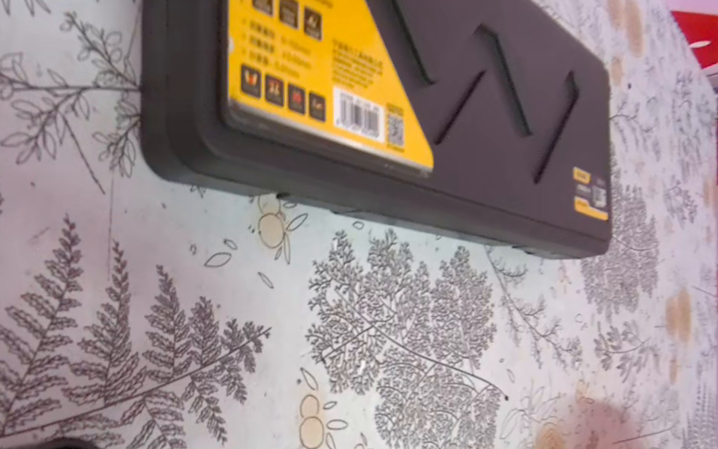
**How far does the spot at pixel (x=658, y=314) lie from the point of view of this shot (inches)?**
18.0 inches.

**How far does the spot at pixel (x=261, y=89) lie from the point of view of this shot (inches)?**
4.6 inches.

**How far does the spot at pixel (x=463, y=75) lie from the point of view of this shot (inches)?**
7.7 inches.

